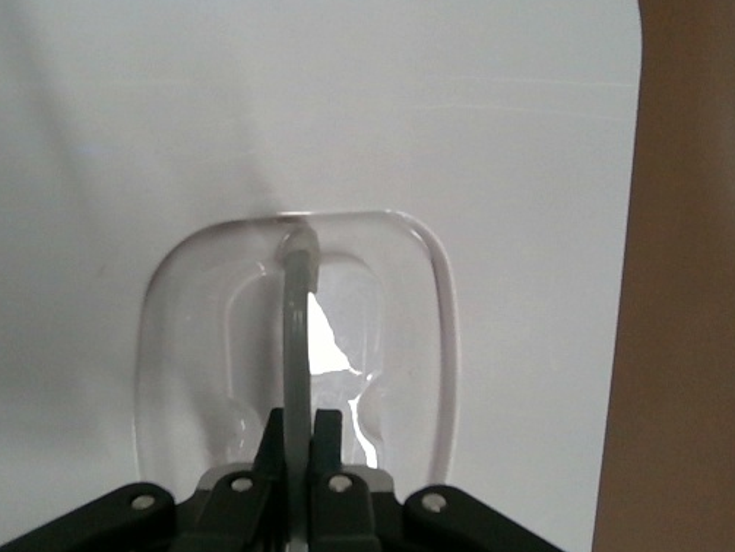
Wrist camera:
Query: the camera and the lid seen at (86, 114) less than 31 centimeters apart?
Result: yes
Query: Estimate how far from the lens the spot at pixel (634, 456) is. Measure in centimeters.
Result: approx. 49.4 centimeters
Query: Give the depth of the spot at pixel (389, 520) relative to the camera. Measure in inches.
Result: approx. 4.5 inches
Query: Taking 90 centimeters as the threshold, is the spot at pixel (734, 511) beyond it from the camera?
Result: no
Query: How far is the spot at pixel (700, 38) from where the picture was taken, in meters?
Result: approx. 0.411 meters
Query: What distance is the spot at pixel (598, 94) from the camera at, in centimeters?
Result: approx. 19.9 centimeters
